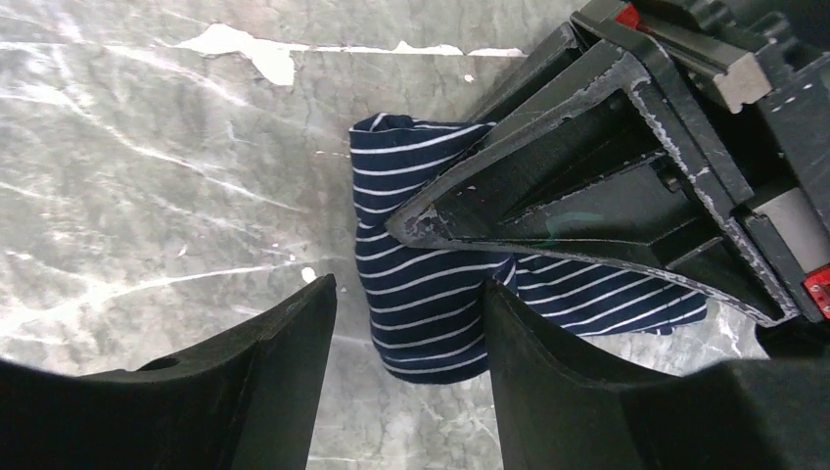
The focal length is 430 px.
Laterally, the navy white-striped underwear lies away from the gripper tips by 3 inches right.
